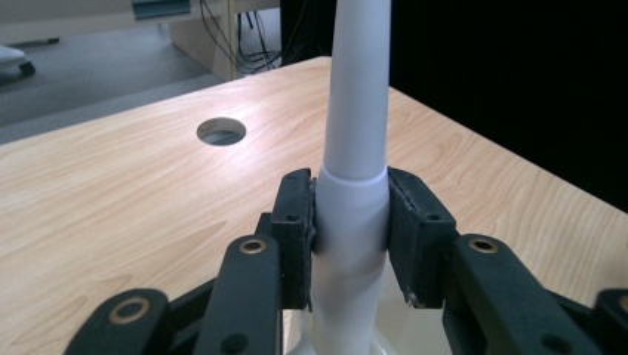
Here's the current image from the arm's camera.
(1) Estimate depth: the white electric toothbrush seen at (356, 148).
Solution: 8.4 centimeters
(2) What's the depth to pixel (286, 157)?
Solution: 31.4 centimeters
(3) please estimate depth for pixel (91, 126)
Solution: 30.7 centimeters
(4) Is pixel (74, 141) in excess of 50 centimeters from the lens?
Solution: no
